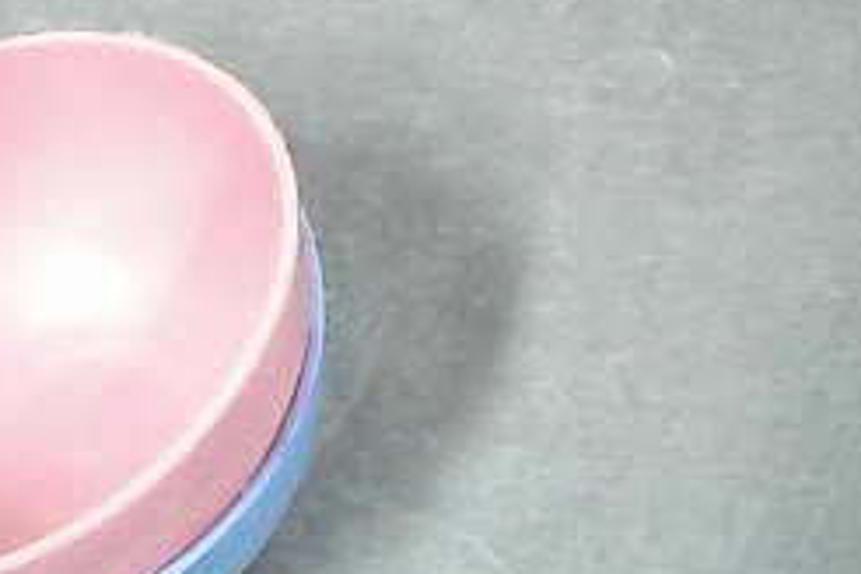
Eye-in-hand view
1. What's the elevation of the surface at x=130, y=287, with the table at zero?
0.8 in
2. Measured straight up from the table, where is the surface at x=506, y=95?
0.0 in
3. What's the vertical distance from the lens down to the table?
13.9 in
